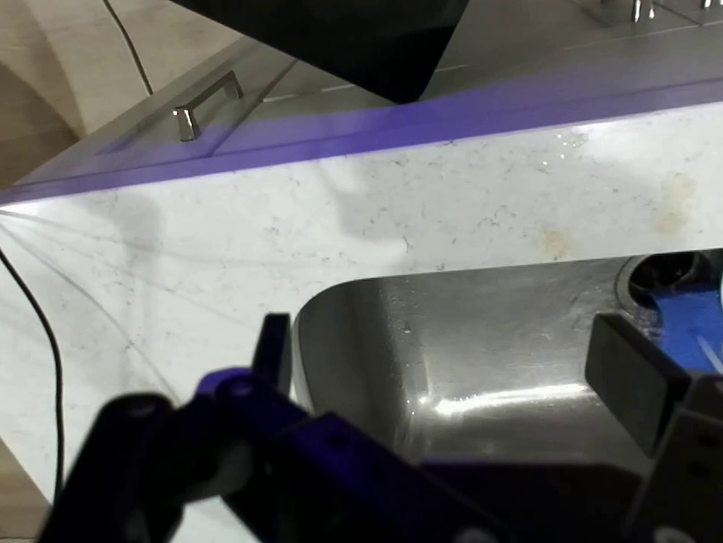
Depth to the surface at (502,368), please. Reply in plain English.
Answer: The distance between the lens and the surface at (502,368) is 75 centimeters.
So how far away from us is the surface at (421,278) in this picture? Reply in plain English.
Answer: Looking through the camera, the surface at (421,278) is about 68 centimeters away.
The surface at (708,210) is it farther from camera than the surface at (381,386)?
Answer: nope
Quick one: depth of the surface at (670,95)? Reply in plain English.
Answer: The camera's distance to the surface at (670,95) comes out to 34 centimeters.
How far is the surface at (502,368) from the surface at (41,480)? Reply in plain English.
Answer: The segment joining the surface at (502,368) and the surface at (41,480) has a length of 58 centimeters.
